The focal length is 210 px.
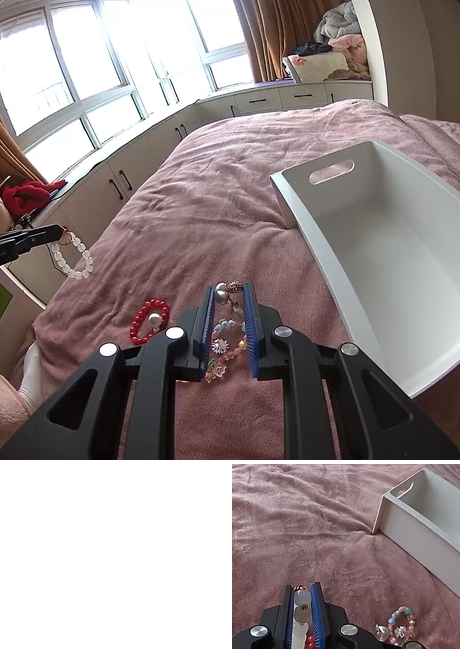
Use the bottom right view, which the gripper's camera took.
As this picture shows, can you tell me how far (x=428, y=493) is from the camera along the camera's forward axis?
1.561 feet

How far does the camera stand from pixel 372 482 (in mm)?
533

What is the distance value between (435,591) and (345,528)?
0.217 m

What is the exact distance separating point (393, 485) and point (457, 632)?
1.294 feet

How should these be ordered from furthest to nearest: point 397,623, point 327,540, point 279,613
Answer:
point 327,540
point 397,623
point 279,613

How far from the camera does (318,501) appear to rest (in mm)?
439

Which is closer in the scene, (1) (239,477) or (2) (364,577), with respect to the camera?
(2) (364,577)

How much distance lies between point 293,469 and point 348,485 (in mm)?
144

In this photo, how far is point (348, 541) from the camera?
1.316 ft

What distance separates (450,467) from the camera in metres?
0.834

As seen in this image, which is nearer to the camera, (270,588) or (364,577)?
(270,588)

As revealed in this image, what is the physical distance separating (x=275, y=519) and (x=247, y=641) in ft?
1.097

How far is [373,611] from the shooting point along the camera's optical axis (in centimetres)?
32.1

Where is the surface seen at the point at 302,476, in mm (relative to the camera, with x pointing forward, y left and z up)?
(477, 99, 194)

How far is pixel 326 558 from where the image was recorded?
1.158ft

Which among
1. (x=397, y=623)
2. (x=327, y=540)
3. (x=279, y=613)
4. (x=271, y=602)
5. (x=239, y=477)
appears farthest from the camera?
(x=239, y=477)

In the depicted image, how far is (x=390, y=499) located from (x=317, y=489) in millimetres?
186

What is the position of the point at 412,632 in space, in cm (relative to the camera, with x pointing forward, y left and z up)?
(31.6, -11.1, -12.2)

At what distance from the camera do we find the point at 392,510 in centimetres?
38.3

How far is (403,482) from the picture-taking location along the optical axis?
0.401 m

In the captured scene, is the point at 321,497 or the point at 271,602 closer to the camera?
the point at 271,602

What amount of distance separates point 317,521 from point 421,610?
0.253 meters

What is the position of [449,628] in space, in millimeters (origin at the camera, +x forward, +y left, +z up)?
(331, -189, -129)
